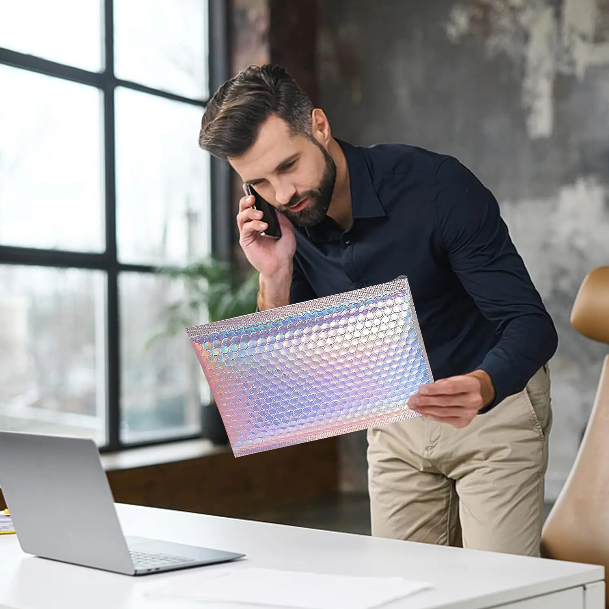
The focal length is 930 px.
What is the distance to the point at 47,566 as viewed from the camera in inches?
48.6

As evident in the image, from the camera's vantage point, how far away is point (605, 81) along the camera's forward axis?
16.6 ft

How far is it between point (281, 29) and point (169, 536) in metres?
4.72

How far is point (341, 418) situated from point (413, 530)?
566mm

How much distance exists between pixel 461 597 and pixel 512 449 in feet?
2.70

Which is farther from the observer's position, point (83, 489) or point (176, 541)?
point (176, 541)

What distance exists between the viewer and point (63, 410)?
464 centimetres

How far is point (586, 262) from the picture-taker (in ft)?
16.8

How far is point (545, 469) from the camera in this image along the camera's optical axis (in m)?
1.84

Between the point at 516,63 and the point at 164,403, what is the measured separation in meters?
2.78

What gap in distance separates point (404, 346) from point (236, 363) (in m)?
0.25

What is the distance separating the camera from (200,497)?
4801 millimetres

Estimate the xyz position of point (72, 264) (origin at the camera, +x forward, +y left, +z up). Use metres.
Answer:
(4.64, 1.16, 0.20)

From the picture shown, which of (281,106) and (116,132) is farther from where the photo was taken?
(116,132)

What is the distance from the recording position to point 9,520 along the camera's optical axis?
162 cm

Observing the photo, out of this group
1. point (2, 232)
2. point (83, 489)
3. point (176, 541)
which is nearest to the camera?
point (83, 489)

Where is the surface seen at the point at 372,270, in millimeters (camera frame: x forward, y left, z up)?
(1863, -135, 68)

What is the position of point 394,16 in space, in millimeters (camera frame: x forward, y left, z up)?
(5754, -557, 1776)

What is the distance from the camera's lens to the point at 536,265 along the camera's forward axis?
17.3 feet

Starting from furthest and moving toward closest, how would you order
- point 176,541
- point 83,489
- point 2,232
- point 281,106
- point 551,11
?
point 551,11 > point 2,232 > point 281,106 > point 176,541 > point 83,489

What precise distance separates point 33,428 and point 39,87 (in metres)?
1.66

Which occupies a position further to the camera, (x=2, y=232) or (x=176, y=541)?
(x=2, y=232)

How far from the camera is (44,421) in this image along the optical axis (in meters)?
4.55
